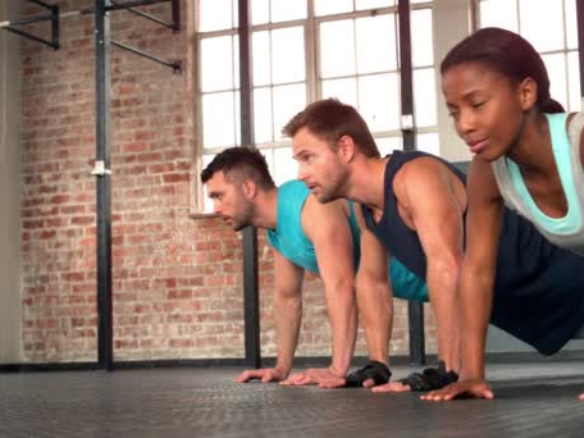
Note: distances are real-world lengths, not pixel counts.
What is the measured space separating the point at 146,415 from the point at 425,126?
5.69 metres

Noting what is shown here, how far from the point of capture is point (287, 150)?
7.99 m

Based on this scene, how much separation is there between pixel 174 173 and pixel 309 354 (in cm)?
164

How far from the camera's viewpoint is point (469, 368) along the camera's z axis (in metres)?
2.27

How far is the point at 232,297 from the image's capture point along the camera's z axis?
26.0ft

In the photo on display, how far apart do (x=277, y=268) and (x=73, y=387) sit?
2.52ft

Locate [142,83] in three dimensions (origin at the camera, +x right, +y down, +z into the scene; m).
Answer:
(-1.08, -0.98, 8.25)

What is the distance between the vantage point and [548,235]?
2.20 m

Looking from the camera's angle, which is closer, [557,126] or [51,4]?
[557,126]

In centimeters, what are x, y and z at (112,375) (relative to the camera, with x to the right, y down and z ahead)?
(-82, 72, 521)

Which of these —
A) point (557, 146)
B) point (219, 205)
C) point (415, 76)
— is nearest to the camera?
point (557, 146)

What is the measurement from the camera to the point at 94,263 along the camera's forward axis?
27.2 feet

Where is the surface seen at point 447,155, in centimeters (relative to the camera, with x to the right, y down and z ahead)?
(100, -41, 727)

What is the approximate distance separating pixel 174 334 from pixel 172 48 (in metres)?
2.05

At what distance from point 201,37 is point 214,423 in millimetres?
6737

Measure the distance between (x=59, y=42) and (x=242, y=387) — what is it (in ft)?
18.9

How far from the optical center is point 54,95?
851cm

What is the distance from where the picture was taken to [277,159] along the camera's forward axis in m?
8.02

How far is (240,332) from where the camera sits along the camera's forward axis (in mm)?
7887

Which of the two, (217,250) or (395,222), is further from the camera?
(217,250)

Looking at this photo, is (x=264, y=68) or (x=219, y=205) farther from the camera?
(x=264, y=68)

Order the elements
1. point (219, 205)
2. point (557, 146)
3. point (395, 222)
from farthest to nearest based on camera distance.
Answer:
1. point (219, 205)
2. point (395, 222)
3. point (557, 146)

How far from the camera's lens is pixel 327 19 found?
313 inches
